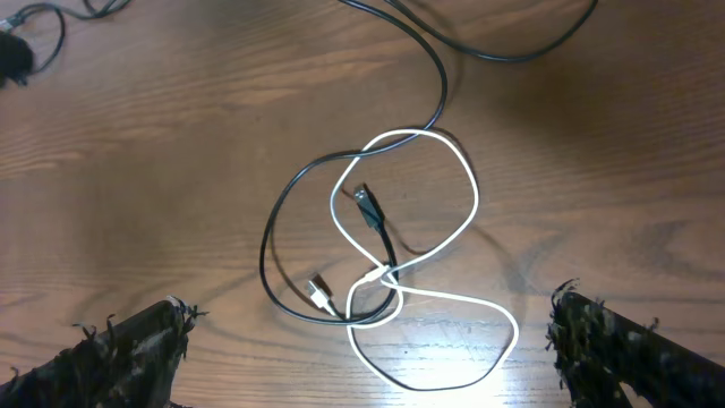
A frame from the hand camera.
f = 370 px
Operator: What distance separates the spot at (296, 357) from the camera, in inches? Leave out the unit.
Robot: 14.0
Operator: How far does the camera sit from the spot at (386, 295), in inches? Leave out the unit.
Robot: 12.9
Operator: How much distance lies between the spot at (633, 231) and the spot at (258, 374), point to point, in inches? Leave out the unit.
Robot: 13.9
